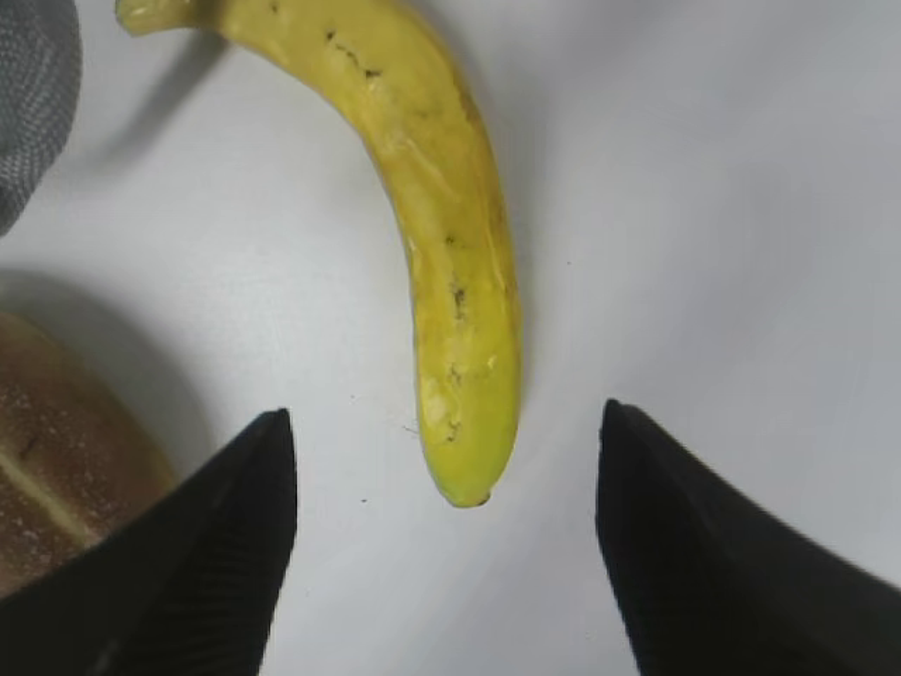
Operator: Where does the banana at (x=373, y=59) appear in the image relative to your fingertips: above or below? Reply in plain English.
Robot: In the image, the banana at (x=373, y=59) is above the fingertips.
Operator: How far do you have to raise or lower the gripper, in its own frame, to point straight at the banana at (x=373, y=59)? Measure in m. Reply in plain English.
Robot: The TCP, moving up or down in the end effector's frame to center on the banana at (x=373, y=59), needs to go 0.058 m up.
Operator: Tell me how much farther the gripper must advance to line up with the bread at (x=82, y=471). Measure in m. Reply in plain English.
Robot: The gripper's remaining advance to be level with the bread at (x=82, y=471) is 0.058 m.
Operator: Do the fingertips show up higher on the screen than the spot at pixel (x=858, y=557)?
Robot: Yes.
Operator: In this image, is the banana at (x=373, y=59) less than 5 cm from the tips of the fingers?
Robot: No.
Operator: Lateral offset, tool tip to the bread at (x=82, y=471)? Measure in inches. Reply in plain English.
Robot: The lateral shift required before the jaws line up with the bread at (x=82, y=471) is 3.9 in to the left.
